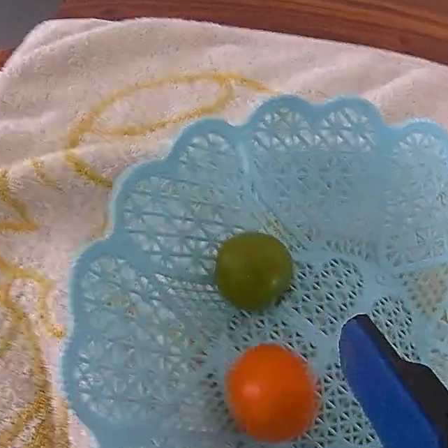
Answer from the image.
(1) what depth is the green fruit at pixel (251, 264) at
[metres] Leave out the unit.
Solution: 0.174
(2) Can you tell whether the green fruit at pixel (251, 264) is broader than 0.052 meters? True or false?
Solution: false
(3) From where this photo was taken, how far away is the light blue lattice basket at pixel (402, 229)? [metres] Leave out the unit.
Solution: 0.195
